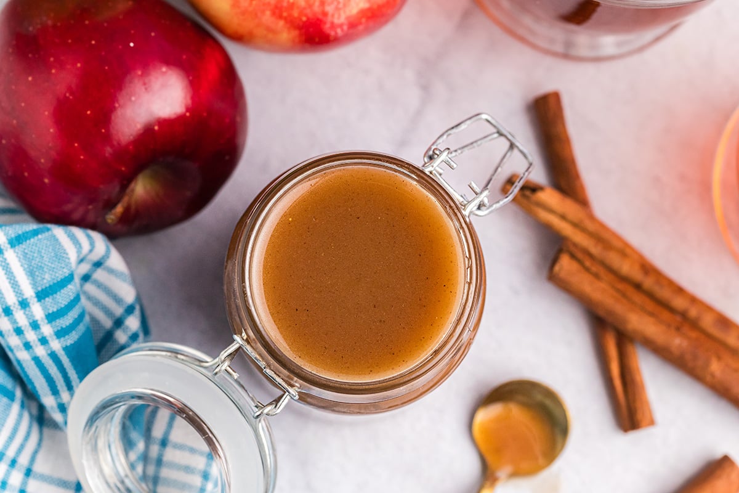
distance camera the cinnamon stick at (605, 332)
(in mm) 386 millimetres
the depth at the jar rim at (308, 378)? (in mm) 310 millimetres
Checking: how far is the spot at pixel (178, 322) from my camera right now? (in mm) 381 millimetres
Is the spot at pixel (402, 84) nearer the camera than the wire bail clasp at (483, 191) is? (yes/no) no
what depth is the spot at pixel (683, 82) at
(in mm) 398 millimetres
